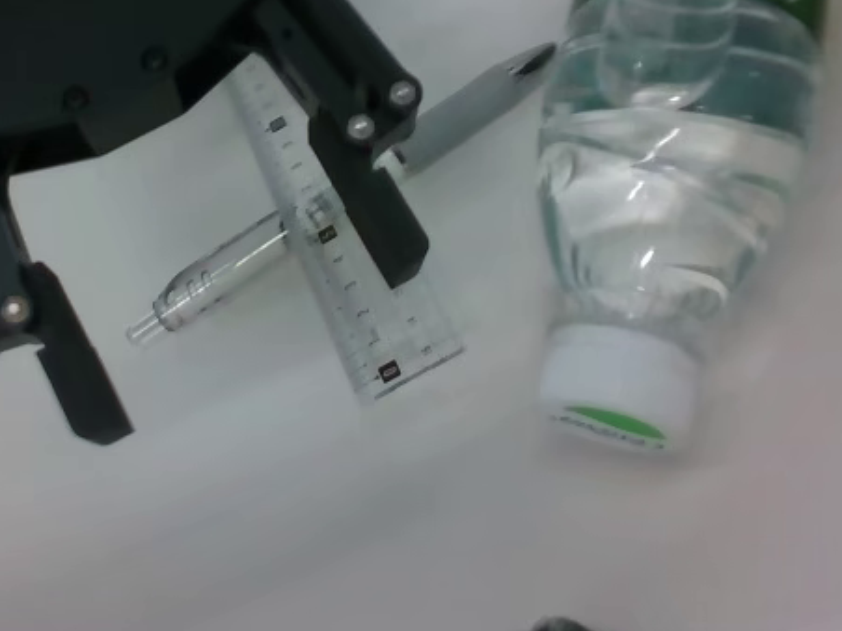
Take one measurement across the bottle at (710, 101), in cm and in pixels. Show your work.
Actual span ~ 5.8 cm
Edge pixels: (550, 78), (811, 116)
Apparent span = sqrt((811 - 550)**2 + (116 - 78)**2) = 264 px
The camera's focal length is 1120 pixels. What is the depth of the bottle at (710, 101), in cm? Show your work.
Distance = focal length * actual span / apparent span = 1120 * 5.8 / 264 = 24.6 cm
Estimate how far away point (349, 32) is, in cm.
19.6
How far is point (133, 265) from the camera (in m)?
0.349
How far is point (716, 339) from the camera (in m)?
0.271
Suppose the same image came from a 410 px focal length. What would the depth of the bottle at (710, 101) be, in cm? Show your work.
Distance = focal length * actual span / apparent span = 410 * 5.8 / 264 = 9.0 cm
